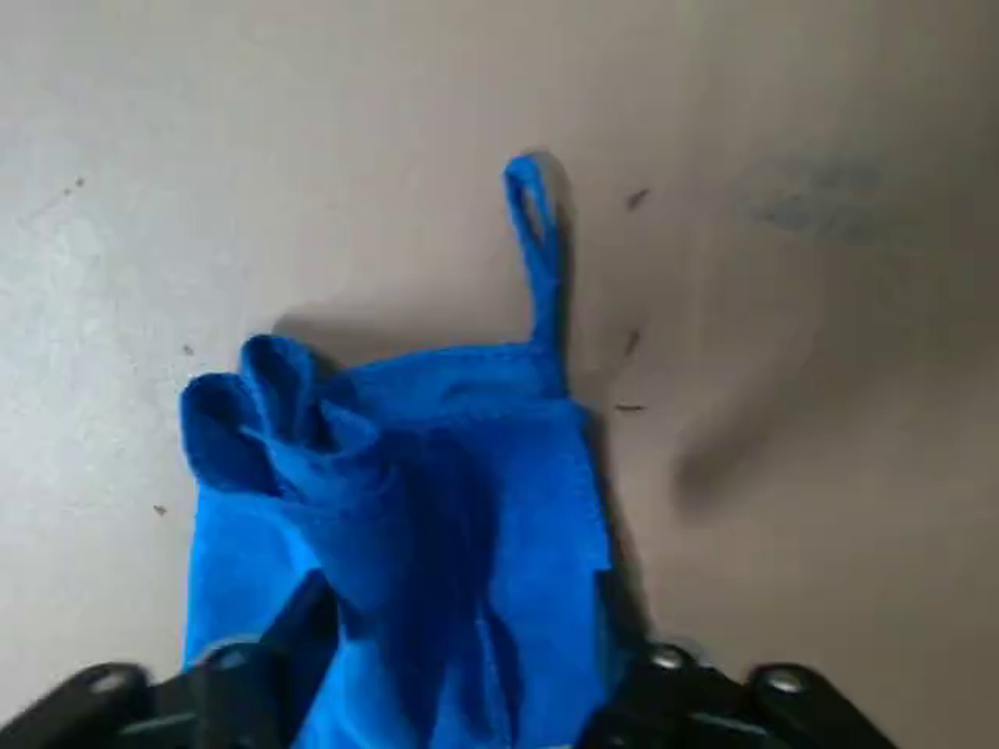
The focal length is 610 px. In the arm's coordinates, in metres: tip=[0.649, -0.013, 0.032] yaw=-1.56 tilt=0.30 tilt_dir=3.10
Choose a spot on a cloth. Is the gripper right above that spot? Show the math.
Cloth: at (406, 500)
Where the gripper would land: (472, 542)
Error right in the picture ≈ -0.017 m
Error up in the picture ≈ 0.020 m
Picture right, in the arm's axes = (cos(yaw), sin(yaw)) = (cos(-1.56), sin(-1.56)) = (0.011, -1.000)
Picture up, in the arm's axes = (-sin(yaw), cos(yaw)) = (1.000, 0.011)
Move = error right × picture right + error up × picture up = -0.017 × (0.011, -1.000) + 0.020 × (1.000, 0.011) = (0.020, 0.017) m
Goal = tip + move = (0.649, -0.013) + (0.020, 0.017) = (0.669, 0.004) m
Distance to move = √(0.020² + 0.017²) = 0.026 m
Lined up (within 0.02 m)? 0.026 ≥ 0.02, so no
